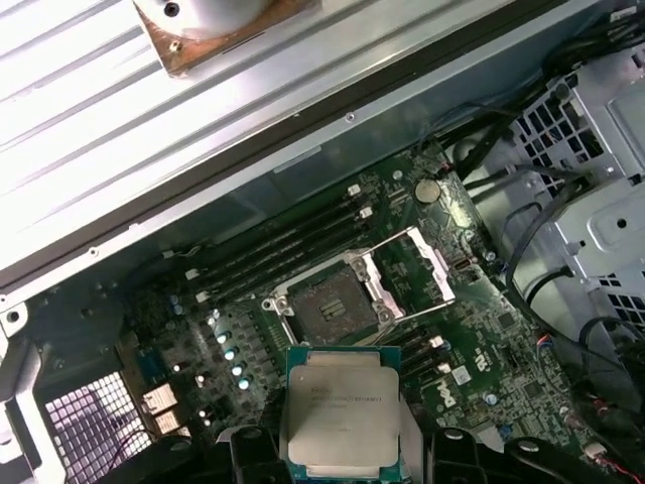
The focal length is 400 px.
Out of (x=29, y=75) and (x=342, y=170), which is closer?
(x=342, y=170)

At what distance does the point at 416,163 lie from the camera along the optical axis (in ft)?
1.10

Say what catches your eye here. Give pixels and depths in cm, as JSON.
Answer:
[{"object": "bare socket", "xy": [333, 304], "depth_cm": 32.9}, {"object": "cpu", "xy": [342, 408], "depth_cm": 15.2}]

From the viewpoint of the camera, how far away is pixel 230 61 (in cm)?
36.8

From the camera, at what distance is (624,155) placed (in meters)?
0.25

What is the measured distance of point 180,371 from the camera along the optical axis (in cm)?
33.2

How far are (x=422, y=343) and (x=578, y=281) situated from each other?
0.14m

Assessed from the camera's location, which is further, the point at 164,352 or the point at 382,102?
the point at 164,352

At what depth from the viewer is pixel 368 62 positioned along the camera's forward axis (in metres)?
0.36

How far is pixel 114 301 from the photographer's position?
289 mm

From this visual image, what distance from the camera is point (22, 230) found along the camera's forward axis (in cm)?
37.0

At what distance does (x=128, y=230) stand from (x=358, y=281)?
0.615 ft

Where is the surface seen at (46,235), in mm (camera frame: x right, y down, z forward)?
(-254, -10, 368)

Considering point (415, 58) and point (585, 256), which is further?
point (585, 256)

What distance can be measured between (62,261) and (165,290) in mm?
151

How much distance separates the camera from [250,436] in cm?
10.8

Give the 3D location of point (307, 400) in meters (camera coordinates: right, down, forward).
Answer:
(-0.005, 0.059, 0.154)

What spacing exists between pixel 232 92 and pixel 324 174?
14.2cm
